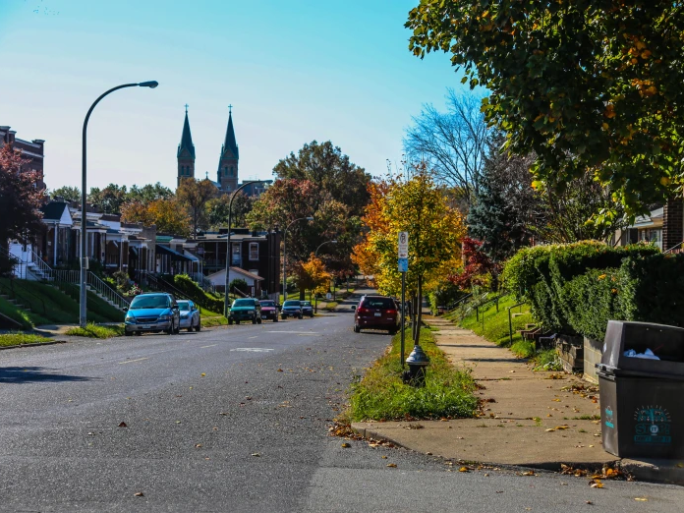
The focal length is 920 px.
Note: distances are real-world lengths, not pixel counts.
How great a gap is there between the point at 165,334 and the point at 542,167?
85.2ft

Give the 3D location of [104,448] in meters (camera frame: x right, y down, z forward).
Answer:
(-2.39, 1.94, 9.23)

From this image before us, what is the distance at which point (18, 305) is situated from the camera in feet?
123

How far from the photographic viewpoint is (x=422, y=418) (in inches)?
464

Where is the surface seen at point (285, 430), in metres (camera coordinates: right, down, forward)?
(-0.67, 2.07, 10.87)

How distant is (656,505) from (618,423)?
1419 mm

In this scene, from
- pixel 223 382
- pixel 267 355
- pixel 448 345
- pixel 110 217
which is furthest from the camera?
pixel 110 217

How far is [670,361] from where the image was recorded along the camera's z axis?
9020 millimetres

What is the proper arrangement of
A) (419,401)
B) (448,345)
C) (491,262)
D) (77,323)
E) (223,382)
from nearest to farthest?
(419,401) < (223,382) < (448,345) < (77,323) < (491,262)

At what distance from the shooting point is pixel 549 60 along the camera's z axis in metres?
11.3

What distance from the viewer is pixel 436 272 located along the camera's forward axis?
96.6ft

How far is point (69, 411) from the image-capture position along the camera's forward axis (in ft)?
38.1

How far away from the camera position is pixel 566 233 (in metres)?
30.4

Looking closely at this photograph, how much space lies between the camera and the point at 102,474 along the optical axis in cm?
803

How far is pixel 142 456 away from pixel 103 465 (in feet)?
1.81

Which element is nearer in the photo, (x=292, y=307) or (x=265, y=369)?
(x=265, y=369)

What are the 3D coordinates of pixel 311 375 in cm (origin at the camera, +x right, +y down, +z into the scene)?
(-60, 232, 1778)

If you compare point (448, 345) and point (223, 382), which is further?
point (448, 345)

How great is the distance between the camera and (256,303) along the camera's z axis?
54.1 m

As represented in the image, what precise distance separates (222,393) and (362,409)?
316 cm

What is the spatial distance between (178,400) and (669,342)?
705 centimetres

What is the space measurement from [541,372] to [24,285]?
29.4 meters

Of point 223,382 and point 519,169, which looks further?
point 519,169
